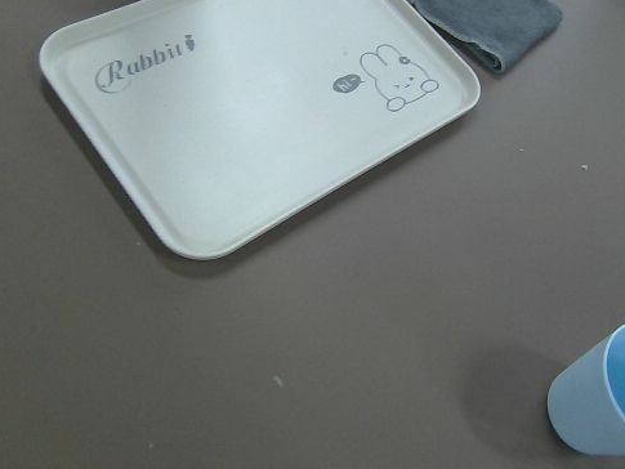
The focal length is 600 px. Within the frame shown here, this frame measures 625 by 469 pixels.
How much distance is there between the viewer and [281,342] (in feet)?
1.287

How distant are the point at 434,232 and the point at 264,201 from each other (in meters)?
0.130

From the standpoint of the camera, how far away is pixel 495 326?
1.394 feet

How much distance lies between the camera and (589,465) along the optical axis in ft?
1.280

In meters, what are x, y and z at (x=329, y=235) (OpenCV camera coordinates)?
(0.012, 0.000, 0.434)

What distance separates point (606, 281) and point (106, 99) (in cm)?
40.7

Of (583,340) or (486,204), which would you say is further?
(486,204)

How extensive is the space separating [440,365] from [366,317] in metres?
0.059

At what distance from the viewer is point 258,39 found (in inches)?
19.89

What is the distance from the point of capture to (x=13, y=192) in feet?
1.335

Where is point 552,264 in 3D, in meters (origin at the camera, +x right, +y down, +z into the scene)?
(0.187, 0.024, 0.457)

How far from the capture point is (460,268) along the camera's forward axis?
1.448 feet

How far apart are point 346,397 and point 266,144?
0.196 m

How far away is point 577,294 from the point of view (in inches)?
17.70

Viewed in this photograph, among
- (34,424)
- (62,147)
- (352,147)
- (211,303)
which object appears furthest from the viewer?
(352,147)

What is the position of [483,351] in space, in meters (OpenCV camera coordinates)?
(0.120, 0.082, 0.414)

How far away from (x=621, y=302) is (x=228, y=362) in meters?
0.303

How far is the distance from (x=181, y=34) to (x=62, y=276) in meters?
0.222

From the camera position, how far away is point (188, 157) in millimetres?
442

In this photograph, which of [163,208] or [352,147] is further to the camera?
[352,147]

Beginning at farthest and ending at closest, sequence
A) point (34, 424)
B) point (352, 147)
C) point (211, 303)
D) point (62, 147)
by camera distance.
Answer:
point (352, 147), point (62, 147), point (211, 303), point (34, 424)

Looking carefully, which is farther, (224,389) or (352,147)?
(352,147)

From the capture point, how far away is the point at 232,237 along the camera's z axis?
417 mm
